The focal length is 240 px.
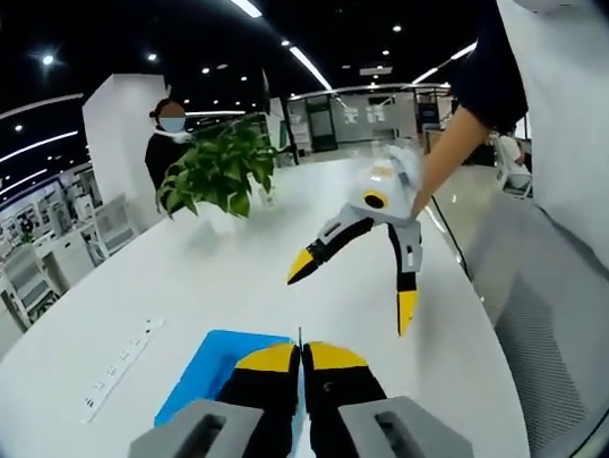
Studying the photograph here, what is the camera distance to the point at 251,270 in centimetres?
51.8

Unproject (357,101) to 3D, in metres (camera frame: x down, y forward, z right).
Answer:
(-3.108, 5.147, 1.292)

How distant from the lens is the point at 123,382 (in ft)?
0.779

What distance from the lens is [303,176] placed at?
4.514ft

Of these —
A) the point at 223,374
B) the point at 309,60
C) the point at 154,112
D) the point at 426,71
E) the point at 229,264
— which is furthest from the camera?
the point at 426,71

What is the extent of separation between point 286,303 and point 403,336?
0.204 m

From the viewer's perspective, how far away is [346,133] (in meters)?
5.467

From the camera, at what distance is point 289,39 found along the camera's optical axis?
3.102 meters

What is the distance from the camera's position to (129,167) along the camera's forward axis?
7.700 feet

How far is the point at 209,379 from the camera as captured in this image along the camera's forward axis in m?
0.251

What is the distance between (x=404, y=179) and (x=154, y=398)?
431 mm

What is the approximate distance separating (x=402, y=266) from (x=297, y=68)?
17.324 ft

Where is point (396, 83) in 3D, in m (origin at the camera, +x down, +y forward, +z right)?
(-3.741, 4.985, 2.378)

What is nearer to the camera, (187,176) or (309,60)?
(187,176)

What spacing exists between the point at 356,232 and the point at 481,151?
18.261 ft

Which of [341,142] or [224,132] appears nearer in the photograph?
[224,132]

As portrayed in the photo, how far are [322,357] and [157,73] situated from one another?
4212 millimetres

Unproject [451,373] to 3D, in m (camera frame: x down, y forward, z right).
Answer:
(0.173, 0.209, 0.179)

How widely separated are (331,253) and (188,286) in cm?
36.7

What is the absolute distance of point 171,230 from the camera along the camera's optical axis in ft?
2.954

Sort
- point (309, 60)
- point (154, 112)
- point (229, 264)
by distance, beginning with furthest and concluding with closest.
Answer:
point (309, 60) > point (154, 112) > point (229, 264)

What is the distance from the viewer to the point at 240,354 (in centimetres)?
29.2

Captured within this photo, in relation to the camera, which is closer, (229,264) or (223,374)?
(223,374)
